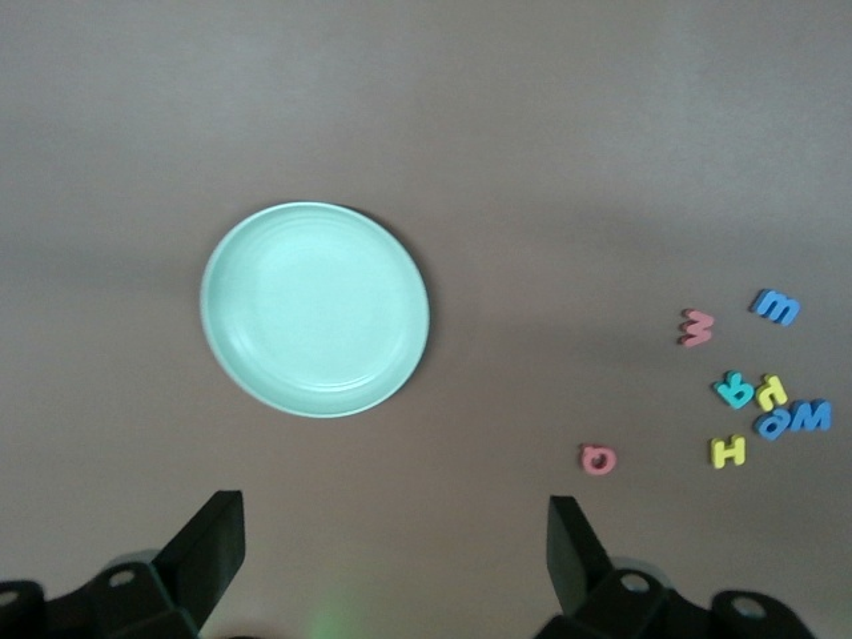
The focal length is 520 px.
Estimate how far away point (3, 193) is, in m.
0.45
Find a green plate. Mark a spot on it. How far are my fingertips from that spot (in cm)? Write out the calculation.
Where the fingertips would meet: at (397, 520), depth ≈ 16.4 cm
Green plate: at (314, 309), depth ≈ 47.5 cm
Forward = object depth - fingertip depth = 47.5 - 16.4 = 31.1 cm
Right of the fingertips ≈ -9.6 cm
Down from the fingertips ≈ -7.7 cm
Total distance = √(forward² + right² + down²) = √(31.1² + (-9.6)² + (-7.7)²) = 33.4 cm
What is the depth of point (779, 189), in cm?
44.2
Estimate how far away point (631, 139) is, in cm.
42.9
